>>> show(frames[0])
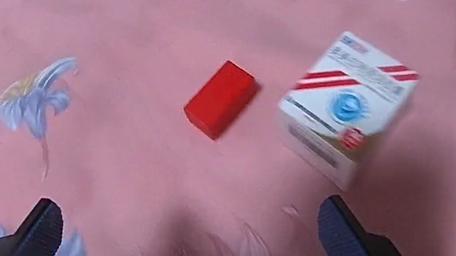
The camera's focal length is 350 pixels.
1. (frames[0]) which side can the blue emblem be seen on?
right
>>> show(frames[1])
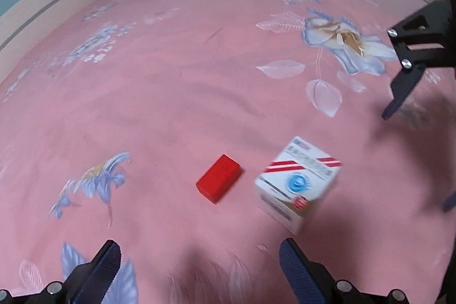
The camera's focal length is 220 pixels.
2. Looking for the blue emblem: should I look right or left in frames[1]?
right
